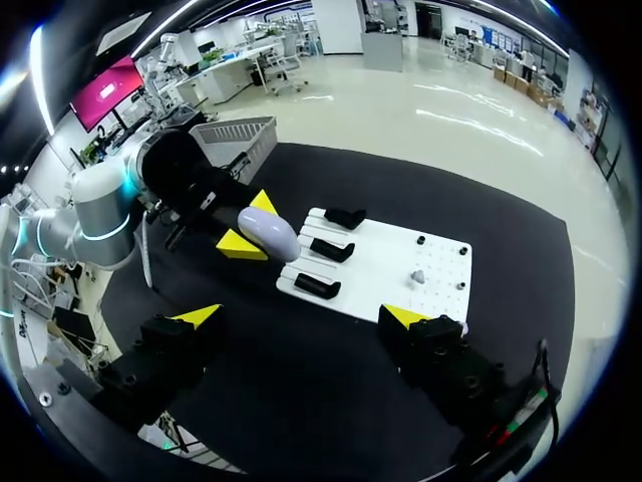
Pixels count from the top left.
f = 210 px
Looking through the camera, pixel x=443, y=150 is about 1.5 m away.
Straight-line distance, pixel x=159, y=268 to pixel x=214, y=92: 3.8 m.
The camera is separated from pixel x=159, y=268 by 0.4 m.
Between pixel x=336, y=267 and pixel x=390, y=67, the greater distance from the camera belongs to pixel x=390, y=67.
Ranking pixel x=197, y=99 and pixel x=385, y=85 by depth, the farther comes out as pixel x=197, y=99.
